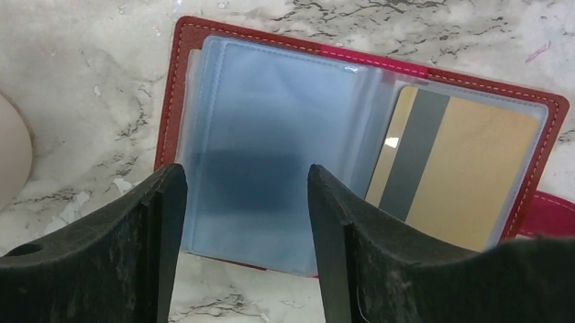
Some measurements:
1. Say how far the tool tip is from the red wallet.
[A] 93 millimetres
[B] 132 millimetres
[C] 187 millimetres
B
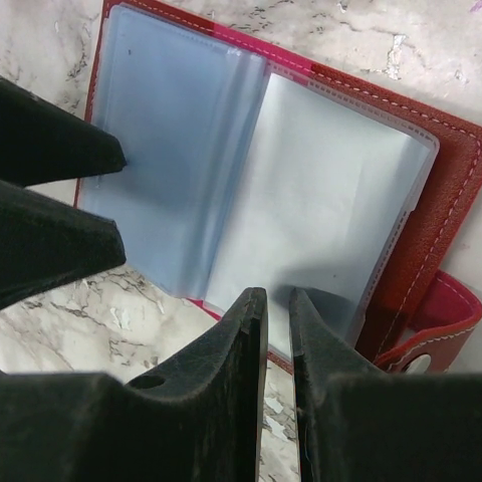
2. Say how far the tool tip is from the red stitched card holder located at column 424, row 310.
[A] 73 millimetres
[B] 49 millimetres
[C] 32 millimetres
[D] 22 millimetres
B
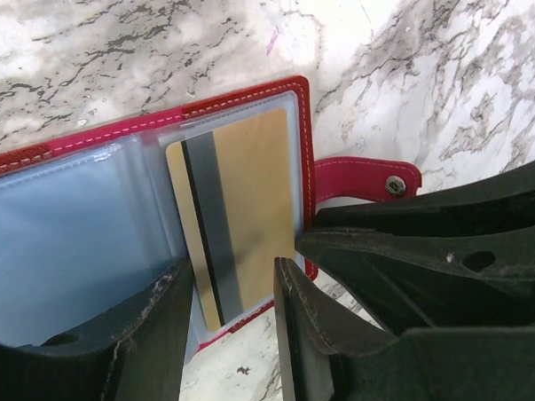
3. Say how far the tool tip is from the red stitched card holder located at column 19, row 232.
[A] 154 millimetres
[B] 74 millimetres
B
